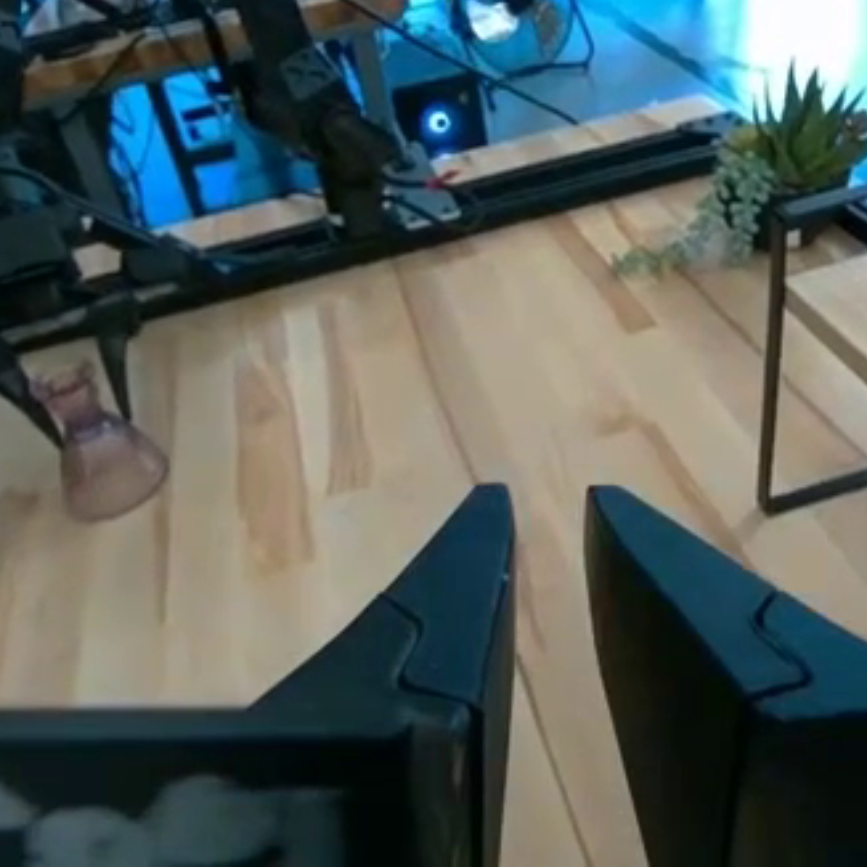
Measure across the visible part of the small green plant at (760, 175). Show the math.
Actual span ~ 18.9 cm
Opposite edges: (652, 275), (849, 94)
Span in the image = sqrt((849 - 652)**2 + (275 - 94)**2) = 268 px
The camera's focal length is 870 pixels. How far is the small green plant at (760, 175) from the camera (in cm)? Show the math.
Distance = focal length * actual span / span in the image = 870 * 18.9 / 268 = 61.4 cm
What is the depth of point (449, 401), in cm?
58.8
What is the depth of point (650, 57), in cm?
355.9
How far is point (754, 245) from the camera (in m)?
0.67
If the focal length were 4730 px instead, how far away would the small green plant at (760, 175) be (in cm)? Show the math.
Distance = focal length * actual span / span in the image = 4730 * 18.9 / 268 = 333.6 cm
